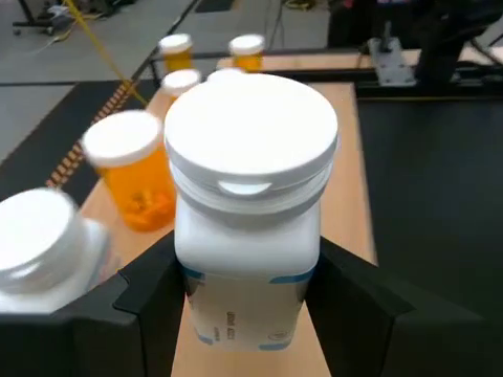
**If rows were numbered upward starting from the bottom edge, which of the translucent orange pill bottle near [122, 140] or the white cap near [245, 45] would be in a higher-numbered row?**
the white cap

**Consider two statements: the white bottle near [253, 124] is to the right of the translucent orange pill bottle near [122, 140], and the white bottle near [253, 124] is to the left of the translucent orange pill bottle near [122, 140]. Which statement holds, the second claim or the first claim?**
the first claim

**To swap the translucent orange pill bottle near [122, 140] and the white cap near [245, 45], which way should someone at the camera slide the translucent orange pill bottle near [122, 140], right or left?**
right

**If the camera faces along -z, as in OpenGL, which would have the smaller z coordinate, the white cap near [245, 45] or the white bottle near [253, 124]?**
the white cap

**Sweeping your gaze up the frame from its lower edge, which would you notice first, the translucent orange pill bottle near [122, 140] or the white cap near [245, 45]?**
the translucent orange pill bottle

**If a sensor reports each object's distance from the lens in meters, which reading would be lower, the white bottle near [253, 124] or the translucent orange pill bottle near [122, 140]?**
the white bottle

